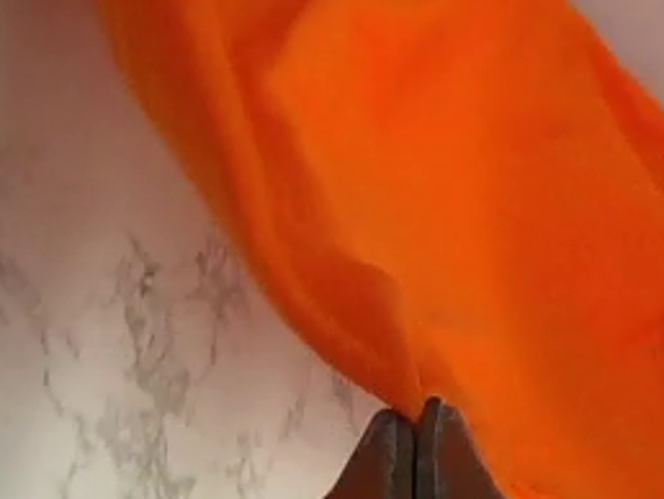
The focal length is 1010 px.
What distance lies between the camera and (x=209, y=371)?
41.4 cm

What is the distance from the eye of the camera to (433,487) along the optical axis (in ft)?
0.36

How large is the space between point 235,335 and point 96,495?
0.297ft

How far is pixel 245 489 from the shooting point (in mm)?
415

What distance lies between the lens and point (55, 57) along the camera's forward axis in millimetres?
392

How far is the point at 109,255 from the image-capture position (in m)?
0.39

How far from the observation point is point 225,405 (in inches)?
16.38

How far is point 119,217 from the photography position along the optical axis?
1.307ft

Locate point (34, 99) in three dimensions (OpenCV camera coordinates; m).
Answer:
(-0.108, -0.054, 0.382)

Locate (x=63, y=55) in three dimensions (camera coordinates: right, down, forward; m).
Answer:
(-0.100, -0.073, 0.395)

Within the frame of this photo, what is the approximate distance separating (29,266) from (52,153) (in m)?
0.04

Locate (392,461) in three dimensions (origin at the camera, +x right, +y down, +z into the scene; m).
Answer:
(0.007, 0.025, 0.117)

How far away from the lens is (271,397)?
17.06 inches

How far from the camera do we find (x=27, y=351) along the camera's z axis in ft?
1.19

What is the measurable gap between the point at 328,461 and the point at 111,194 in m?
0.15
